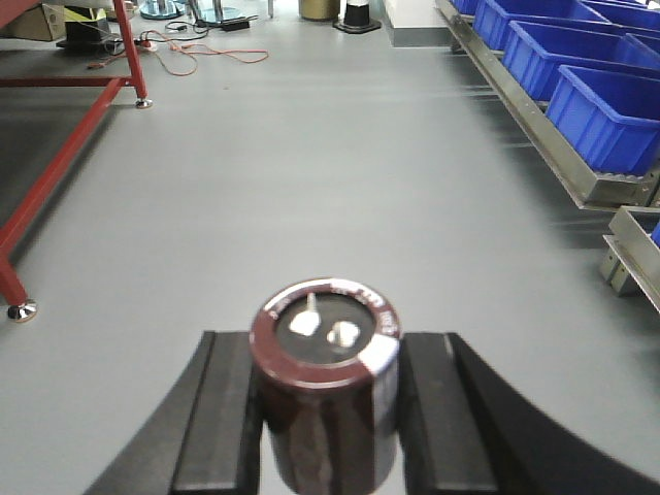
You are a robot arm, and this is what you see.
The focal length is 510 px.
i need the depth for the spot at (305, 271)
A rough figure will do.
1.6 m
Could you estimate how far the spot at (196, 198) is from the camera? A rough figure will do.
2.0 m
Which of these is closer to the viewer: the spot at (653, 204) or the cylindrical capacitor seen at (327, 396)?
the cylindrical capacitor seen at (327, 396)
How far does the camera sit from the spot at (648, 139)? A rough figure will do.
1.4 m
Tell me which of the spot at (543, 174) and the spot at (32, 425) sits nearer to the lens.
the spot at (32, 425)
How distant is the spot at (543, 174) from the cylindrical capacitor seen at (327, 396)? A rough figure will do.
2.2 m
